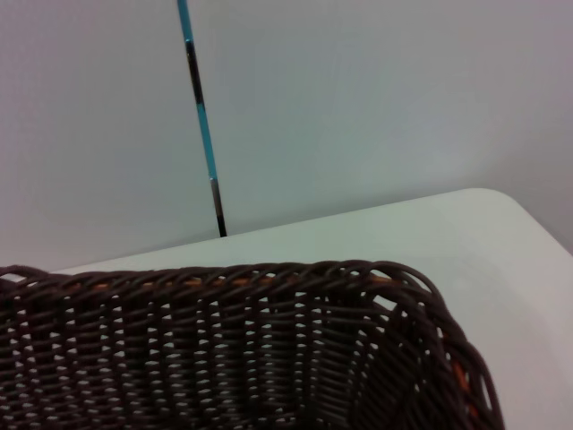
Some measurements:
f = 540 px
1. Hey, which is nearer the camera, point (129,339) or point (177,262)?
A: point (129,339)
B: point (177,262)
A
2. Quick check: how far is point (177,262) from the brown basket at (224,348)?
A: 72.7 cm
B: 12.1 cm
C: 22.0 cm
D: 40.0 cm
C
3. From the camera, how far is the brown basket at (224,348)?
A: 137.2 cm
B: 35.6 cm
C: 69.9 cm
B
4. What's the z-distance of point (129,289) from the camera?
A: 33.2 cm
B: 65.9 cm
A
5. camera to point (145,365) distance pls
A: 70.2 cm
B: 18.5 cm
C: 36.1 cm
C
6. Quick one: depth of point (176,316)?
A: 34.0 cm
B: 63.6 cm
A
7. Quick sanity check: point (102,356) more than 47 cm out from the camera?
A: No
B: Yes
A
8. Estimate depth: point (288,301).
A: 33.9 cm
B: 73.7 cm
A
